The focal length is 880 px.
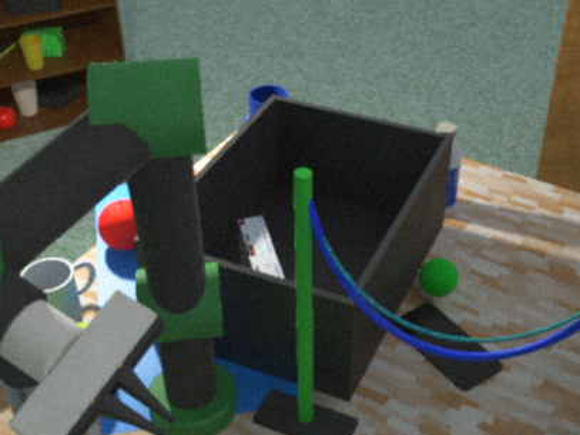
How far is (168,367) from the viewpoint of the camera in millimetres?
1042

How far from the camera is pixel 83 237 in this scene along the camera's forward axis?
8.531 ft

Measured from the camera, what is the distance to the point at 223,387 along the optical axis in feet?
3.635

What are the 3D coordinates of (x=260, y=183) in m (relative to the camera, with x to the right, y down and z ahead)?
(-0.048, -0.055, 1.432)

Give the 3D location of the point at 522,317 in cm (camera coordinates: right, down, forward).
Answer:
(33.0, 14.2, 124.4)

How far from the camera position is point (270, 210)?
4.749 ft

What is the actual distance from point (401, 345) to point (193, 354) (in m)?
0.321

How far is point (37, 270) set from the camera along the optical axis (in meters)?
1.248

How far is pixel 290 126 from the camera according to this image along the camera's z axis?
1421mm

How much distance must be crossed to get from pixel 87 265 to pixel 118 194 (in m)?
0.257

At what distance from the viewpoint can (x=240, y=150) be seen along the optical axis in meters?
1.330

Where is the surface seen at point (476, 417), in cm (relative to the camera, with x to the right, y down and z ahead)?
(23.5, 25.1, 110.6)

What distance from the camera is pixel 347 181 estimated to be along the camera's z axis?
4.709ft

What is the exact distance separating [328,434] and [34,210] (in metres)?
0.519

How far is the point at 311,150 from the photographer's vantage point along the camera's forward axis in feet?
4.693
